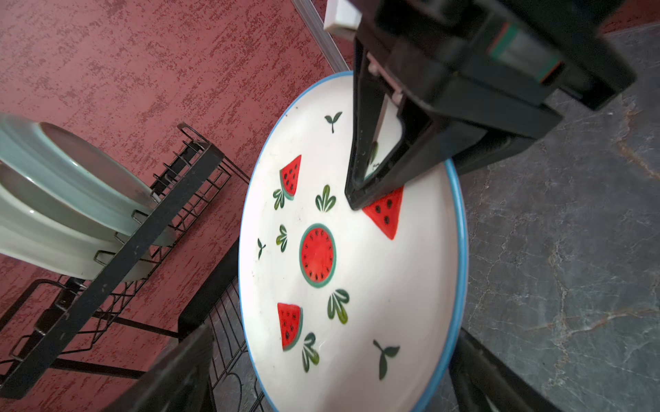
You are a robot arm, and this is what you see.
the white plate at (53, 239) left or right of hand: Left
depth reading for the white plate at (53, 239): 20.1 centimetres
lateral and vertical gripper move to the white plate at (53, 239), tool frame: 23.6 centimetres to the left and 2.8 centimetres down
